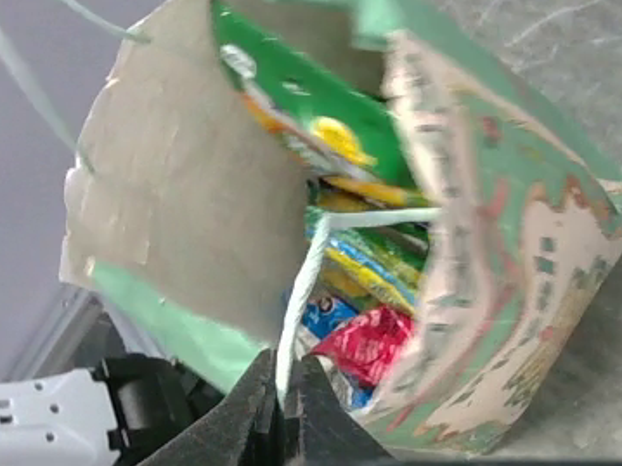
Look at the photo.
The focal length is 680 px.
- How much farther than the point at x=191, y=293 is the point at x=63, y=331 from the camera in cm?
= 35.6
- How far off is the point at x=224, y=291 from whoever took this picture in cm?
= 39.7
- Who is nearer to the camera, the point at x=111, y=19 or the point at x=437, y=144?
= point at x=437, y=144
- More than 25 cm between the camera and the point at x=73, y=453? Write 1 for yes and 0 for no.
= 1
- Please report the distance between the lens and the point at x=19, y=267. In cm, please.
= 69.2
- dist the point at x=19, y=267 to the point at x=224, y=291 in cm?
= 38.4
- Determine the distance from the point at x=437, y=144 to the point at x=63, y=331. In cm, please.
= 60.0
